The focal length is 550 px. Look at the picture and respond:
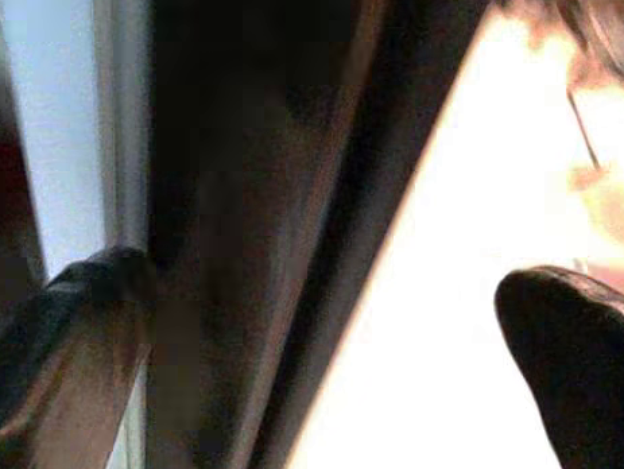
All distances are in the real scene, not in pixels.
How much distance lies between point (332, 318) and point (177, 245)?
0.035m

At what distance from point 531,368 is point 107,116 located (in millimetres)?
84

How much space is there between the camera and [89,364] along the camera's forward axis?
72 mm

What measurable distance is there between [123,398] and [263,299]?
3.2 cm

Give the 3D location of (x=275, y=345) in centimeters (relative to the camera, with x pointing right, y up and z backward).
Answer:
(-0.8, -2.4, -11.7)

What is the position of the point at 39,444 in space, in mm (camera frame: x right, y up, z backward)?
(-31, -24, -61)

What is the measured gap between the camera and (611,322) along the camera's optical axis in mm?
74

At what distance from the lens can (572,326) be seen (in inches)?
3.24

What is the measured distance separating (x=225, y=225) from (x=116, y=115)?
0.030 m

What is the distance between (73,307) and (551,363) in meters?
0.072

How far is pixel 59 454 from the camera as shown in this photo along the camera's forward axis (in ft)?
0.204

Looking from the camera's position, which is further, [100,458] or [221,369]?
[221,369]

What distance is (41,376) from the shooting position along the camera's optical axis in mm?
63

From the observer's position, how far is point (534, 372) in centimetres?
9.6

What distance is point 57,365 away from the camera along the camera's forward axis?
65mm

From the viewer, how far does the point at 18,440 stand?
6.0 centimetres

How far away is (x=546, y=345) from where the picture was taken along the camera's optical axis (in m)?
0.090

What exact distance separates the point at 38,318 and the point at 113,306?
15mm

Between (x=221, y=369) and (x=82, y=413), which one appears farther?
(x=221, y=369)

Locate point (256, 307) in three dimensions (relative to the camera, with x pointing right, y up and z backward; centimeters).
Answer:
(-1.1, -1.5, -10.7)

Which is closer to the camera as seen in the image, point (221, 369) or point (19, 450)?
point (19, 450)
